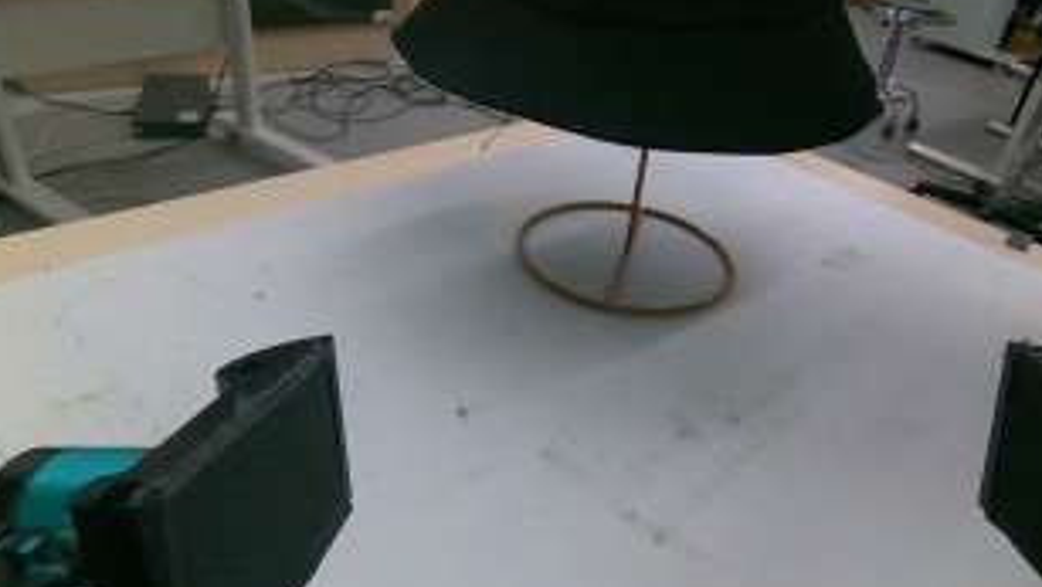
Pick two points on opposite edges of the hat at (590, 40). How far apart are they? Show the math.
Actual size ≈ 25.8 cm
Edge pixels: (395, 40), (853, 40)
Size in the image = 853 − 395 = 458 px
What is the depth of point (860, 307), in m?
0.53
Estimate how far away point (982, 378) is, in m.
0.47
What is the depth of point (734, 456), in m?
0.38
